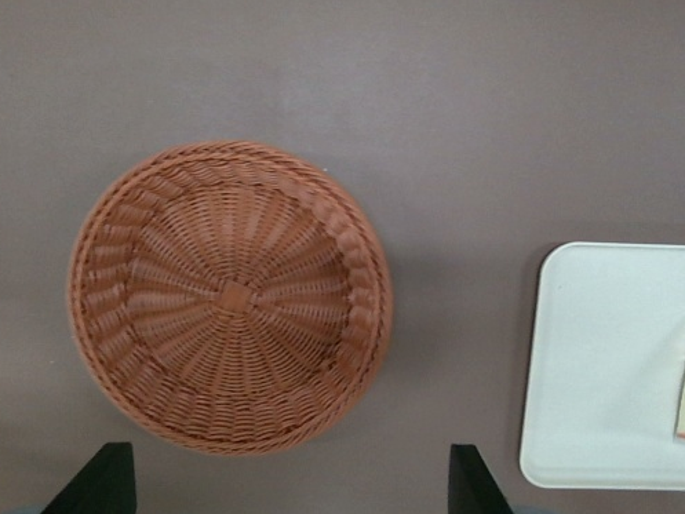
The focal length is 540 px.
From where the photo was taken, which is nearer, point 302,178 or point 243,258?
point 302,178

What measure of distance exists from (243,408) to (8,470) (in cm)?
27.8

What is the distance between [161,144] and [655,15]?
0.47 meters

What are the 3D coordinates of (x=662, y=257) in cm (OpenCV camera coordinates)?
(31.6, 0.0, 53.0)

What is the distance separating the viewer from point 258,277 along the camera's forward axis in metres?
0.52

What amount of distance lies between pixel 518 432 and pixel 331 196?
1.063 feet

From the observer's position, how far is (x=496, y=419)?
55.8cm

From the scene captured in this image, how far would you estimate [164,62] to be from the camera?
499 mm

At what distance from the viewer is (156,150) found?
51.1 cm

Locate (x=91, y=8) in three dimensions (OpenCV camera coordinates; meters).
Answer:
(-0.229, -0.225, 0.491)

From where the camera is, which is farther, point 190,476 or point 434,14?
point 190,476

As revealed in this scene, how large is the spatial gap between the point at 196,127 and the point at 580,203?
376 mm

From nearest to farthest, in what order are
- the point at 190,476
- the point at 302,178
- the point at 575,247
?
the point at 302,178 → the point at 575,247 → the point at 190,476

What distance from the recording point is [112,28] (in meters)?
0.49

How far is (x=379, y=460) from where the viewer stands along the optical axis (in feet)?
1.85

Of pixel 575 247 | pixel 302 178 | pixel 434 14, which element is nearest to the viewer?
pixel 302 178

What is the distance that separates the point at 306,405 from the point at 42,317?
28.4 centimetres

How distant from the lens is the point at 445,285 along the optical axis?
535 millimetres

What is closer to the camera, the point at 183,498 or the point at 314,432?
the point at 314,432

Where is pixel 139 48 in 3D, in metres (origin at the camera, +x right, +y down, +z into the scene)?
(-0.187, -0.191, 0.496)

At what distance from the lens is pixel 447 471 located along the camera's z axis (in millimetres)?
568

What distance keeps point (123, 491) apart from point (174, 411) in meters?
0.40

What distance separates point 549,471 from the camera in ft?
1.85
